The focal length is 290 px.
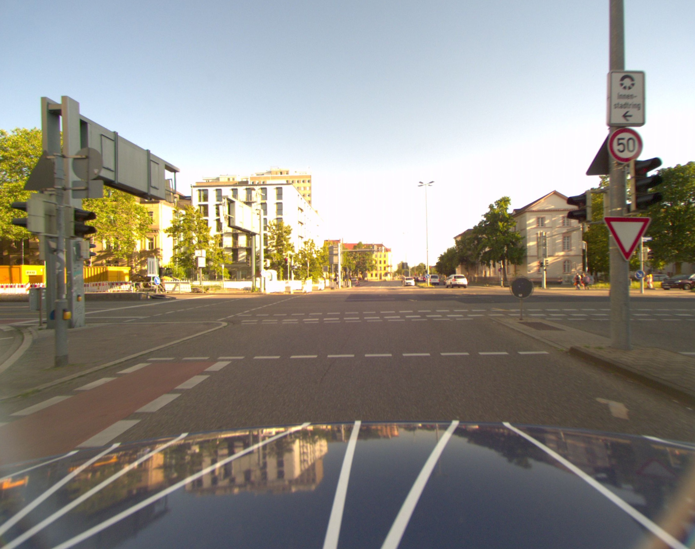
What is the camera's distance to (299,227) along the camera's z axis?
5782 centimetres

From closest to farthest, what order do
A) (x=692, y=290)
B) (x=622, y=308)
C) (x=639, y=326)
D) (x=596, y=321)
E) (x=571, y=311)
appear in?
(x=639, y=326) < (x=596, y=321) < (x=571, y=311) < (x=622, y=308) < (x=692, y=290)

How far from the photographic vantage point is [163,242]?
50169 millimetres

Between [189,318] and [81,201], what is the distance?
292 inches

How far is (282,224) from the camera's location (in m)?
47.3

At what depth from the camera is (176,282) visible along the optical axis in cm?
2492

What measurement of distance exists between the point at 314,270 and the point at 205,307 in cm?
3818

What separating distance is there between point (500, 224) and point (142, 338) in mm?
52733

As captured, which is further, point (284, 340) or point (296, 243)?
point (296, 243)

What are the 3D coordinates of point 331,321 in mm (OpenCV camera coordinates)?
(-559, 1657, 10082)

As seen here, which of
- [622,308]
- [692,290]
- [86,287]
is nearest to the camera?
[622,308]

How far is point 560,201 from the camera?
1874 inches

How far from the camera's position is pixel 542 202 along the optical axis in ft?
158

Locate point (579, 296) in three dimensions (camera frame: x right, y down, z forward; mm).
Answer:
(15431, 1488, 18585)

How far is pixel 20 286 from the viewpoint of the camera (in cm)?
2672

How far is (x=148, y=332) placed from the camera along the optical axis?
9.16 metres

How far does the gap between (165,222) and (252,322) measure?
4990cm

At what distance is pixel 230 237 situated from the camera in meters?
53.3

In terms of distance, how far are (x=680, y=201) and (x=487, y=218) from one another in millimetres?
24313

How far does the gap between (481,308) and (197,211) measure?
1696 inches

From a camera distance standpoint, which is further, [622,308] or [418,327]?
[622,308]

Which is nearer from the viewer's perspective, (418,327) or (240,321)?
(418,327)

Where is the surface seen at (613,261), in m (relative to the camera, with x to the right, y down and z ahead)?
(42.70, -2.05, 44.76)
